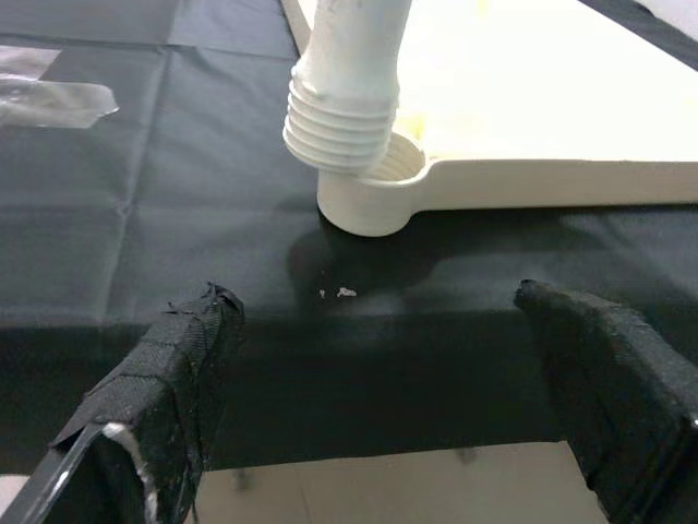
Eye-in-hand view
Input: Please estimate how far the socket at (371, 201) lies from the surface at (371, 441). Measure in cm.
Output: About 13.3 centimetres
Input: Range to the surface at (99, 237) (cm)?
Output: About 21.3 centimetres
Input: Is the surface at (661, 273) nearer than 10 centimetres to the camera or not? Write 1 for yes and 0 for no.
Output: 0
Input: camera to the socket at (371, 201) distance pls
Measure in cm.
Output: About 22.1 centimetres
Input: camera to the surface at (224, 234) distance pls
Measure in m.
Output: About 0.226 metres
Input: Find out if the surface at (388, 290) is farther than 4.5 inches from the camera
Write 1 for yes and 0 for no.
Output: 1
